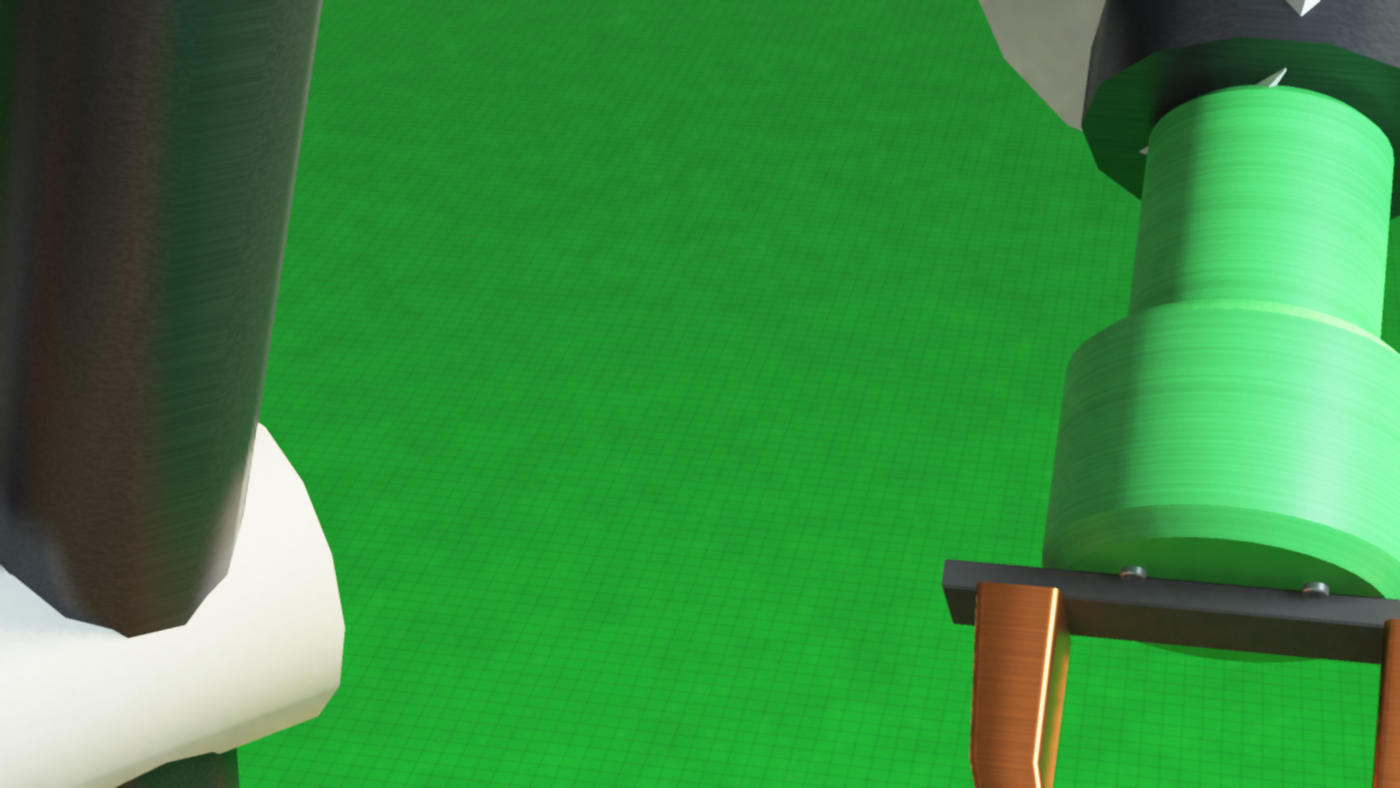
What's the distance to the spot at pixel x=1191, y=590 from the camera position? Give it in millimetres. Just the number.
507
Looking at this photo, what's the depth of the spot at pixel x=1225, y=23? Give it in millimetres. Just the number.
529
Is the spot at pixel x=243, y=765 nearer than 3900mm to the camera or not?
yes
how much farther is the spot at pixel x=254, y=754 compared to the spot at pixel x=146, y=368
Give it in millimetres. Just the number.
1483
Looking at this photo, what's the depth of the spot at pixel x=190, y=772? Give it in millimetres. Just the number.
787
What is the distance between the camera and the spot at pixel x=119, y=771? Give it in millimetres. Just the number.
761
